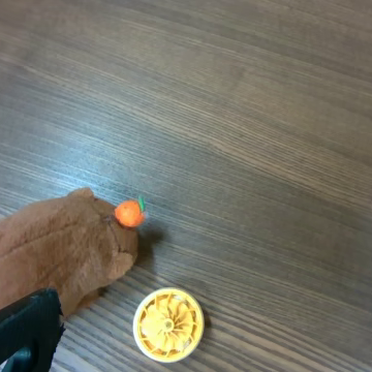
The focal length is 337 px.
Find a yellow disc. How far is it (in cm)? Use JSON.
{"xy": [167, 323], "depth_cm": 24.3}
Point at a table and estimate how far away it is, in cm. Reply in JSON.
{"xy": [284, 93], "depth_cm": 34.3}
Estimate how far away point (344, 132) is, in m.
0.335
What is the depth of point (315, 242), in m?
0.297
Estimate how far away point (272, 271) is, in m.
0.286
